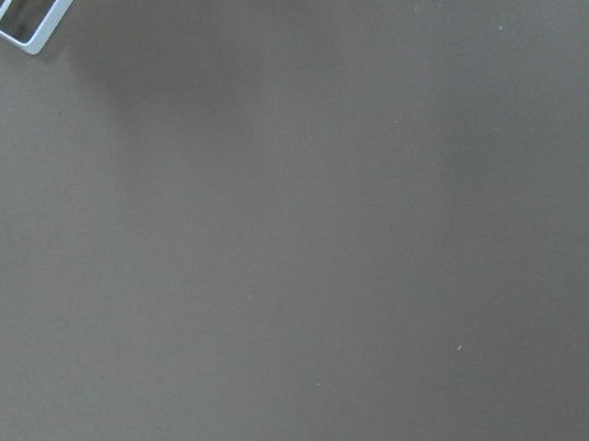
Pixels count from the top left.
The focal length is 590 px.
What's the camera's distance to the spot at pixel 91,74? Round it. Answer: ~0.37 meters
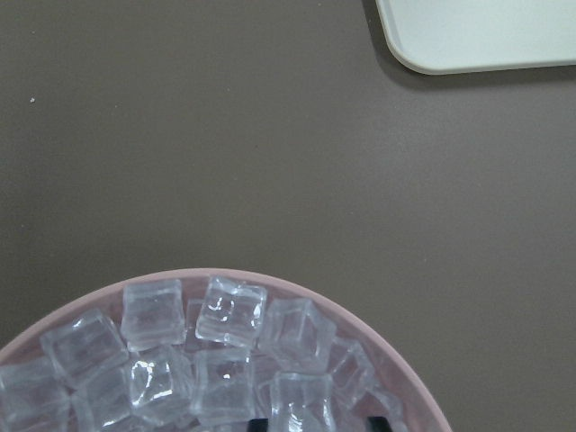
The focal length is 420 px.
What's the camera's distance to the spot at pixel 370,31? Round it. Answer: ~0.33 meters
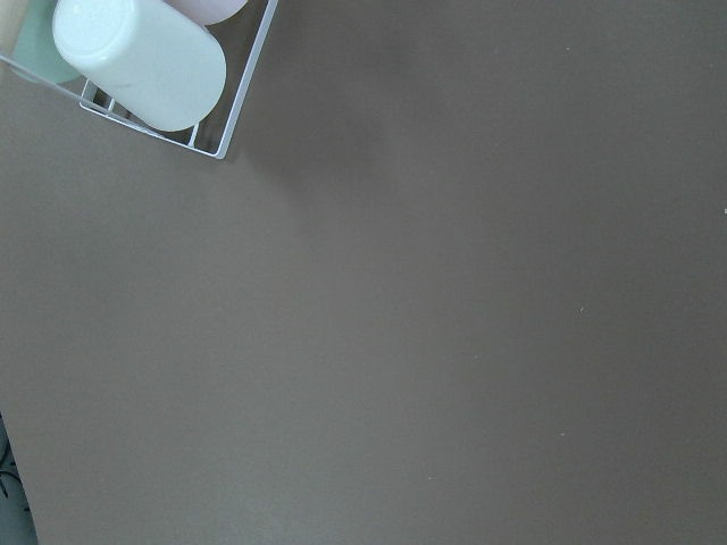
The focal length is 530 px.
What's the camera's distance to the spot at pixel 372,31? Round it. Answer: ~0.43 meters
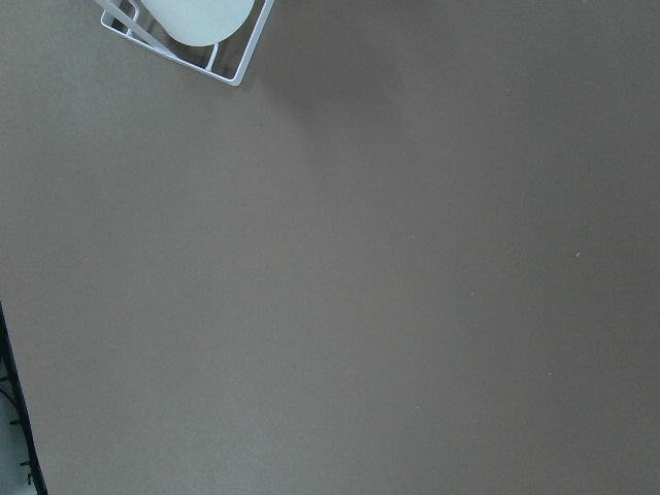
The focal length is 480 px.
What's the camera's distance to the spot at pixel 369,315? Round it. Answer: ~0.41 meters
